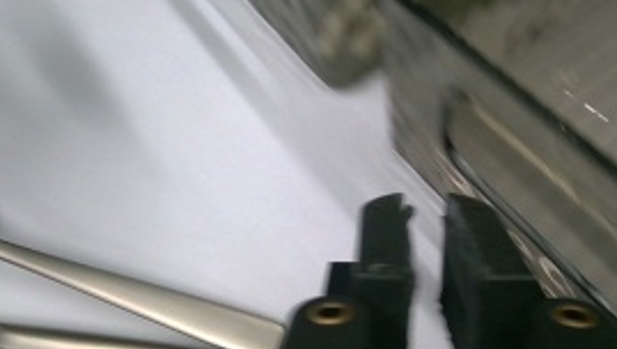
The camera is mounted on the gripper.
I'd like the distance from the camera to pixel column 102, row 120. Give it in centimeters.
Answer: roughly 22.5cm
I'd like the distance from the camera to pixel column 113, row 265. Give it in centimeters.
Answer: roughly 18.7cm
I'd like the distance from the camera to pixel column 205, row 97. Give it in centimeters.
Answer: roughly 22.2cm
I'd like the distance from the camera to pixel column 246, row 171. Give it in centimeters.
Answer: roughly 19.8cm
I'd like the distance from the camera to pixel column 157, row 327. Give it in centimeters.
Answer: roughly 17.1cm
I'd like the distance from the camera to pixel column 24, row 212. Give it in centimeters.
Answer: roughly 20.7cm
